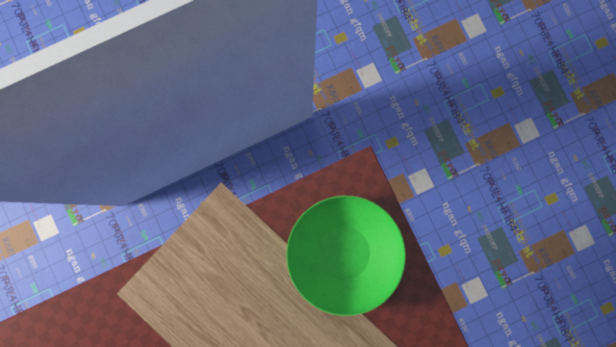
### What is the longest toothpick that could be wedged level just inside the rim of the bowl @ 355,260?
Roughly 15.9 cm.

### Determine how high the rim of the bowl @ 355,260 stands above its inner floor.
Roughly 4.2 cm.

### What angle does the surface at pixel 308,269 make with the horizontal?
Roughly 32 degrees.

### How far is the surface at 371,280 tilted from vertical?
Roughly 59 degrees.

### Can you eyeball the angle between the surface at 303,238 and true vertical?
Roughly 54 degrees.

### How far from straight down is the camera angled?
Roughly 4 degrees.

